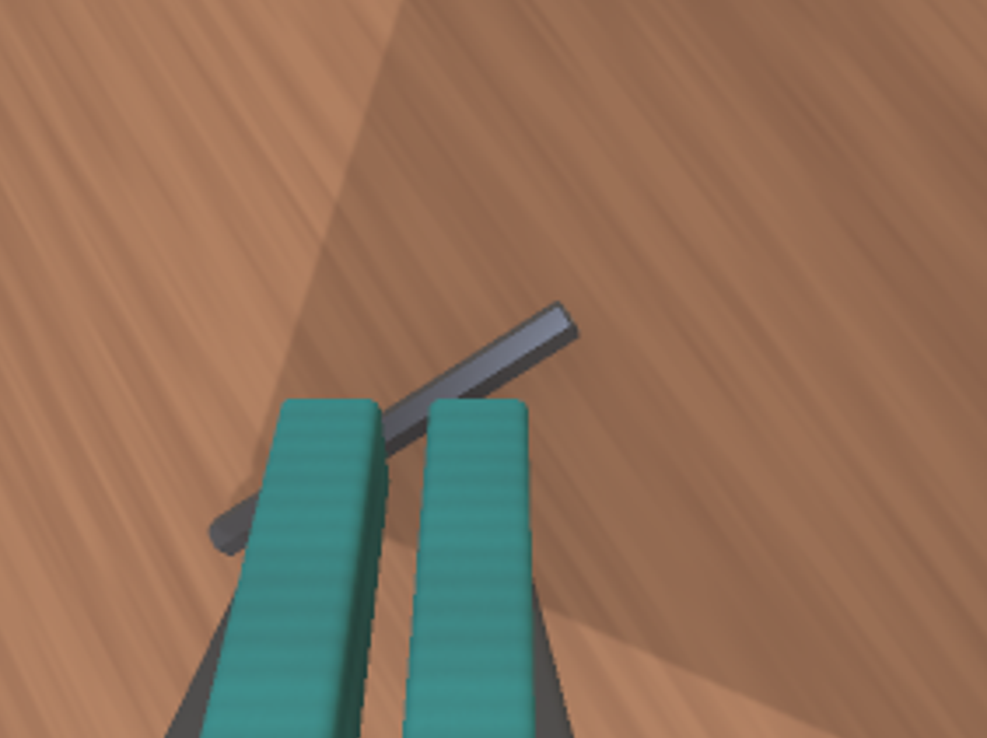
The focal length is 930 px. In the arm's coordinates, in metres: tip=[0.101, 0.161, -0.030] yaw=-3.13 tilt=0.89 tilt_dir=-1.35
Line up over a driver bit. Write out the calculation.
Driver bit: at (456, 379)
Spot straight below the gripper: (433, 444)
Error right in the picture ≈ 0.004 m
Error up in the picture ≈ 0.007 m
Picture right, in the arm's axes = (cos(yaw), sin(yaw)) = (cos(-3.13), sin(-3.13)) = (-1.000, -0.012)
Picture up, in the arm's axes = (-sin(yaw), cos(yaw)) = (0.012, -1.000)
Move = error right * picture right + error up * picture up = 0.004 * (-1.000, -0.012) + 0.007 * (0.012, -1.000) = (-0.004, -0.007) m
Target = tip + move = (0.101, 0.161) + (-0.004, -0.007) = (0.097, 0.154) m
Distance to move = sqrt((-0.004)^2 + (-0.007)^2) = 0.008 m
Already lined up (within 0.02 m)? 0.008 < 0.02, so yes
